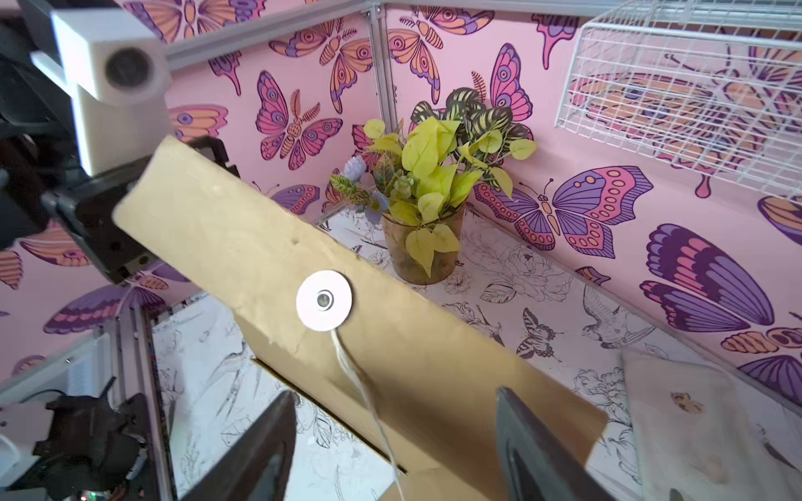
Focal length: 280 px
> how far forward along the gripper's pointing direction is the white disc relative to the finger tips
Around 0.039m to go.
> to point at the plant how must the gripper move in left right and up down
That's 0.050m right and 0.001m up.
> If you want to line up with the white disc, is it a left or a right move?
Left, no doubt.
> Forward gap along the tool axis between gripper tips and the plant?
0.357m along the approach axis.
